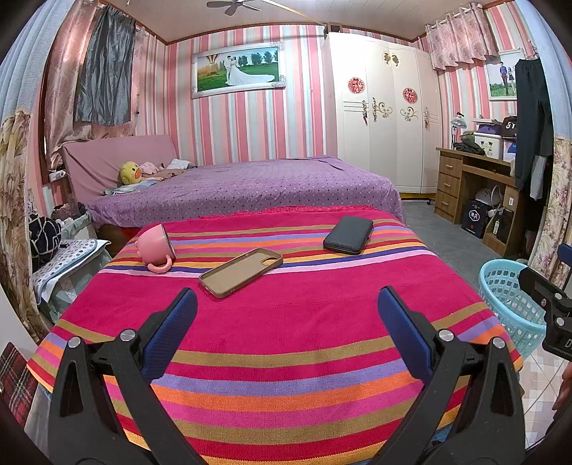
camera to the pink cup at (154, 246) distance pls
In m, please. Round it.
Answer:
0.37 m
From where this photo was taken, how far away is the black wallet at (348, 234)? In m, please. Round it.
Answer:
0.46 m
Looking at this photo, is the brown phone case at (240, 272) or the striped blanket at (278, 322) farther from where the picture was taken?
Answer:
The brown phone case
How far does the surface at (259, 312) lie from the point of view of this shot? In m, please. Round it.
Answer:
0.28 m
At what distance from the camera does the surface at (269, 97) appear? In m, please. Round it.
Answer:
2.65 m
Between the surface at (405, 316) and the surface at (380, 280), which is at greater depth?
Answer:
The surface at (380, 280)
